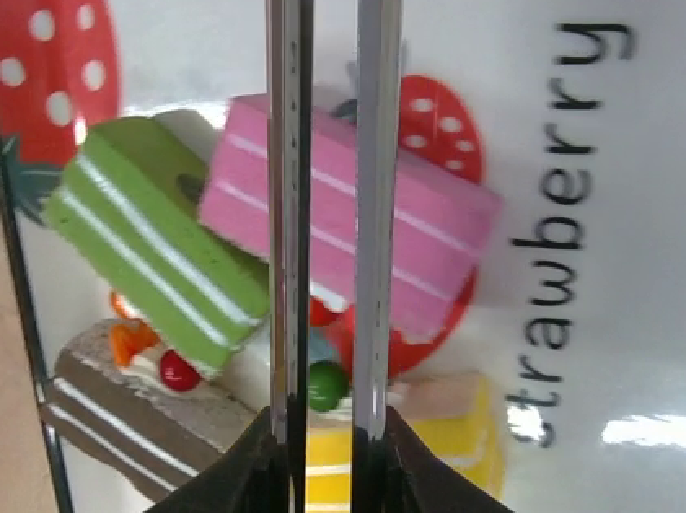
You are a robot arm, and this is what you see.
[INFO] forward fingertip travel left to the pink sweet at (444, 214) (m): 0.028
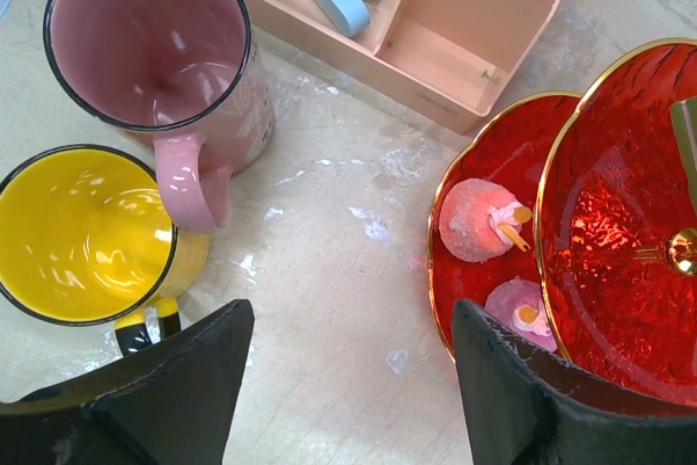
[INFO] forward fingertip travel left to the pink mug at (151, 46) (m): 0.170
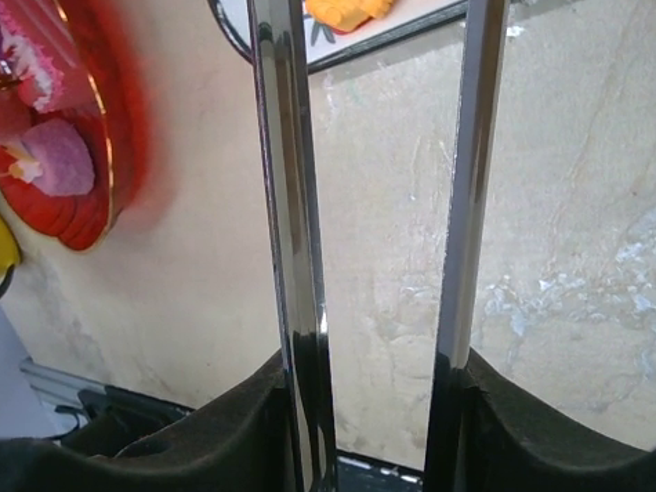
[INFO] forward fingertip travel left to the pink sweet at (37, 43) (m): 0.222
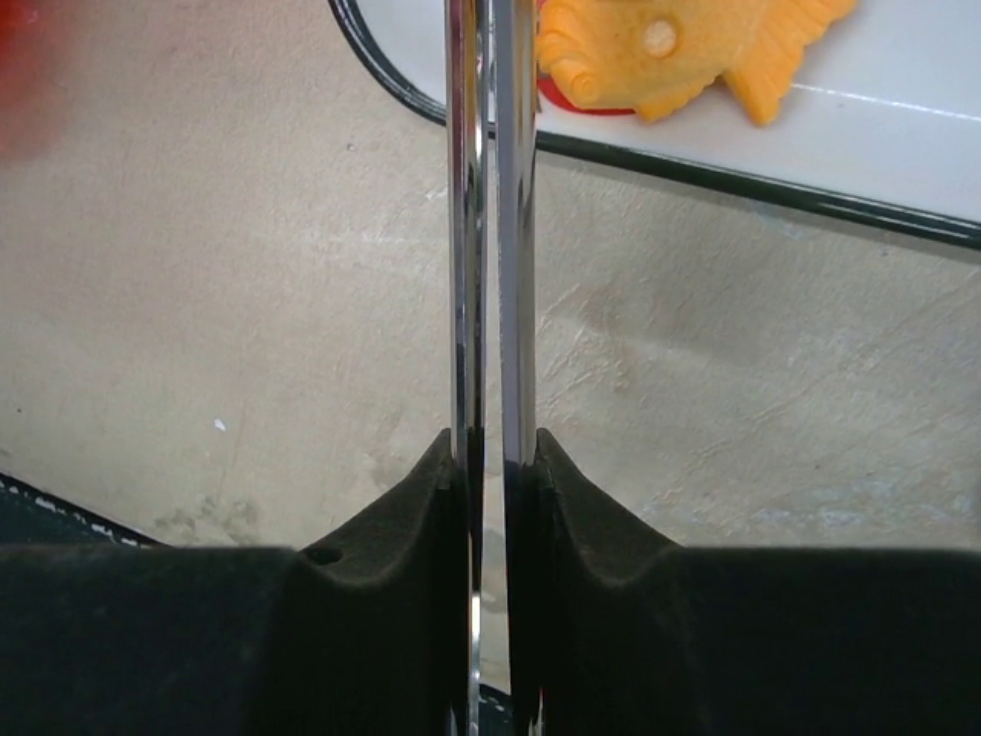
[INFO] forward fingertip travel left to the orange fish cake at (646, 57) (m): 0.048
